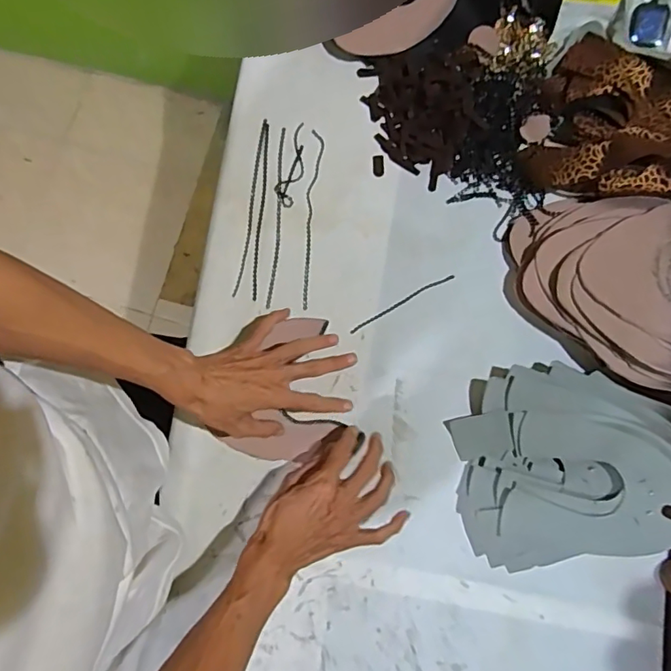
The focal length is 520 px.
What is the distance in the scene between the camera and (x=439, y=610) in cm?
60.1

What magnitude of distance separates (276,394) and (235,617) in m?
0.200

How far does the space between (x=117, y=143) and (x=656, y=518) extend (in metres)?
1.538

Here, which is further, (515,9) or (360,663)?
(515,9)

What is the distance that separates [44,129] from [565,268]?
152.8 cm

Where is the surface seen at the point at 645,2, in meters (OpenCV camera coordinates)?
(0.380, -0.411, 0.644)

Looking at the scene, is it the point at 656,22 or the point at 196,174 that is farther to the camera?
the point at 196,174

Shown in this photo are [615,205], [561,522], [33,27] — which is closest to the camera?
[561,522]

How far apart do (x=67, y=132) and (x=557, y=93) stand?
1.389 metres

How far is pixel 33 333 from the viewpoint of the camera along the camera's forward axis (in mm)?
364

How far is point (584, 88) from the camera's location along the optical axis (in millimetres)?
619

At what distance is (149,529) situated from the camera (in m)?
0.531

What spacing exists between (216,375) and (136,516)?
157 millimetres

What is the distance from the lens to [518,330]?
0.644 meters

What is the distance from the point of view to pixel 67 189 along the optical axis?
1.466 metres

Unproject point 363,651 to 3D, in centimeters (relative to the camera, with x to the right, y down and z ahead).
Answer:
(2.9, 34.4, 58.9)

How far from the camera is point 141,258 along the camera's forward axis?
1.430m

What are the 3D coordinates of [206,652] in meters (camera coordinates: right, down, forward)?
(-0.101, 0.247, 0.413)

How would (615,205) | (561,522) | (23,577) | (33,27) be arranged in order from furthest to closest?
(33,27) > (615,205) > (561,522) > (23,577)

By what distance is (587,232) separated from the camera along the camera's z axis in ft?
2.021

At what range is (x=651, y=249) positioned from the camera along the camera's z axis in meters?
0.605

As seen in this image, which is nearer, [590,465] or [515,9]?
[590,465]

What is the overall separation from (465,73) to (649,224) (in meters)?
0.285
